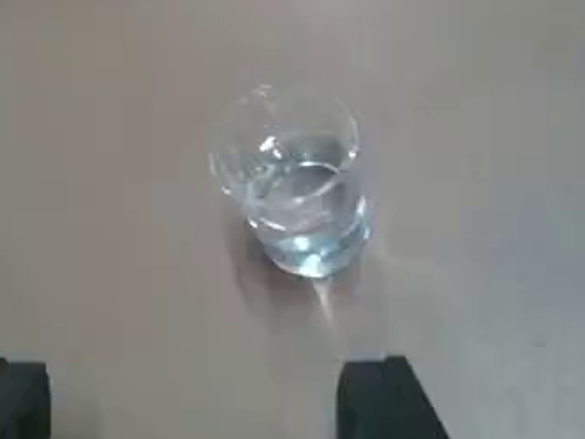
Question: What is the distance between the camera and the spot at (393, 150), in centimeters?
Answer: 23 centimeters or so.

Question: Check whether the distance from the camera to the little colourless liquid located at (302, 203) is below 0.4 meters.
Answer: Yes

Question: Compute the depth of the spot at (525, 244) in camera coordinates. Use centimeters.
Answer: 20 centimeters.

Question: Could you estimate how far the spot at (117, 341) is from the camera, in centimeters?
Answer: Looks like 21 centimeters.

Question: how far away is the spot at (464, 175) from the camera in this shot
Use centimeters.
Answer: That's 22 centimeters.

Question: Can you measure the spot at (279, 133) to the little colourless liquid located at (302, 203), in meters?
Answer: Best guess: 0.04 meters.

